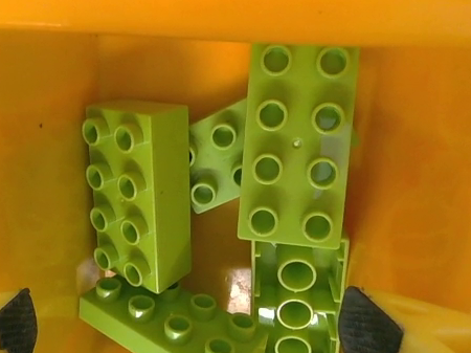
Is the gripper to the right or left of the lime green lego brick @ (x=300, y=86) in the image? left
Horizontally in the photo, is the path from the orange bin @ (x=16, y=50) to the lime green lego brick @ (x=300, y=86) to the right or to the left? right
